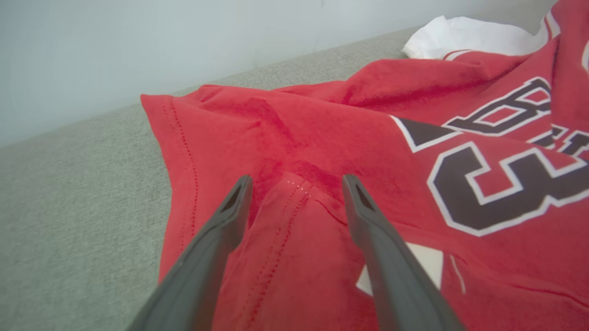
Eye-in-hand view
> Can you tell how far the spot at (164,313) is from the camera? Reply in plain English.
I'd estimate 5.3 cm.
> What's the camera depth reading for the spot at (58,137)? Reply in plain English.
17.2 cm or so.
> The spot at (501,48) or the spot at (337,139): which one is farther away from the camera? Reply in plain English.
The spot at (501,48) is further.
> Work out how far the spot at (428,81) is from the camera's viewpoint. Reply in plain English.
The depth is 15.3 cm.
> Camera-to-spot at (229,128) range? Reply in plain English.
15.7 cm or so.
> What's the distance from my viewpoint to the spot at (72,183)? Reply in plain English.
14.1 cm or so.
